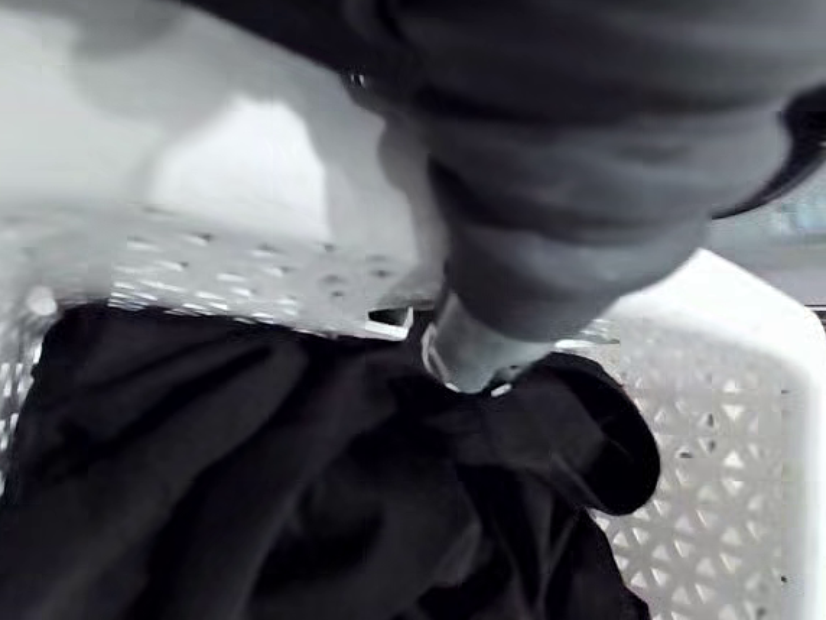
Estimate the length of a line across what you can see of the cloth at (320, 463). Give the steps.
Real size: about 23.2 cm
Edge pixels: (13, 463), (657, 463)
Size in the image = 657 - 13 = 644 px
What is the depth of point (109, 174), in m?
0.062
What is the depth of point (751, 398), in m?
0.170
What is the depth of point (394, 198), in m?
0.071
